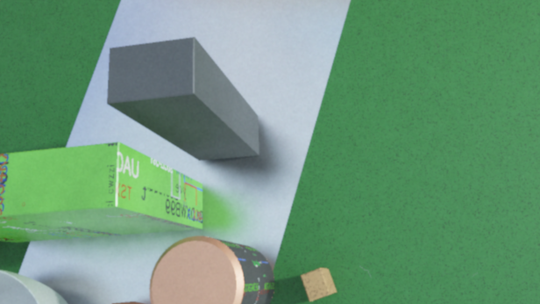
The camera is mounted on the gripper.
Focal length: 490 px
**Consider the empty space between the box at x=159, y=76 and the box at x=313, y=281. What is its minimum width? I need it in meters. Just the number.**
0.13

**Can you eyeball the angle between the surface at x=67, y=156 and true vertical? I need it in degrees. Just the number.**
90

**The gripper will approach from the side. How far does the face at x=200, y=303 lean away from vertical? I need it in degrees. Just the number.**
90

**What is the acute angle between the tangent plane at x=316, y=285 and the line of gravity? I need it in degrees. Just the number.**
90

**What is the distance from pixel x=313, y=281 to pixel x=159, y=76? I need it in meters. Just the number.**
0.20

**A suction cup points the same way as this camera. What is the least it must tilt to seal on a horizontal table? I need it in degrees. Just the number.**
20

